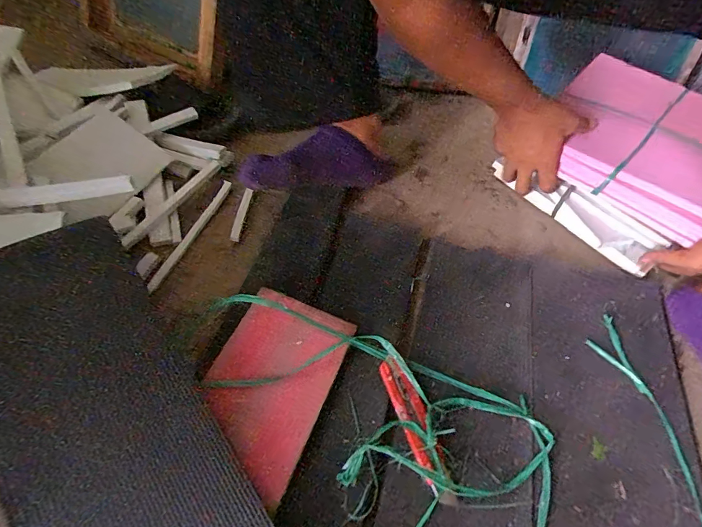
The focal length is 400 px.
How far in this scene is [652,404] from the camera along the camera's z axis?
0.447 meters

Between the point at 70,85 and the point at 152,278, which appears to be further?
the point at 70,85

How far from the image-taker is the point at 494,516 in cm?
38.2

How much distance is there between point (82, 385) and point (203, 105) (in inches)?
17.53

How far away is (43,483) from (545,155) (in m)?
0.714

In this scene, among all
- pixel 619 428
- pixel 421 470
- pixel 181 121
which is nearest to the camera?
pixel 421 470

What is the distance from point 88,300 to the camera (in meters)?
0.455

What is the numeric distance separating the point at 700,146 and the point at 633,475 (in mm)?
508

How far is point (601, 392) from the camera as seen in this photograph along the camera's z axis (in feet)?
1.545

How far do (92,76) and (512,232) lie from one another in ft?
2.367

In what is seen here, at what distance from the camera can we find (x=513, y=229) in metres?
0.632

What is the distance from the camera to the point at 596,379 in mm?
485

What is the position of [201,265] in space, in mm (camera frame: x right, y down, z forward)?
(-199, 3, 537)

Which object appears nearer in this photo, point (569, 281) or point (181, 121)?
point (569, 281)

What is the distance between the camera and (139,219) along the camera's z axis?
0.545 metres

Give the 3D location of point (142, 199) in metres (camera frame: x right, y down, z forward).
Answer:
(-0.292, -0.089, 0.564)

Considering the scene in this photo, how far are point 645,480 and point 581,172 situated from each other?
40.8cm

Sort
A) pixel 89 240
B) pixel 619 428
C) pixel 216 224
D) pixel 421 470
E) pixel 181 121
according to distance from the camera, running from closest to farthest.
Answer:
1. pixel 421 470
2. pixel 619 428
3. pixel 89 240
4. pixel 216 224
5. pixel 181 121

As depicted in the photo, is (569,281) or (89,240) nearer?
(89,240)

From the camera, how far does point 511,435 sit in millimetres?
424

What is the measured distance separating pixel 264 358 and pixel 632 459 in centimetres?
40.4

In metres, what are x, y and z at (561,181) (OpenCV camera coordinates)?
(0.323, -0.126, 0.617)

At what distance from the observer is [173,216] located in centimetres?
56.2
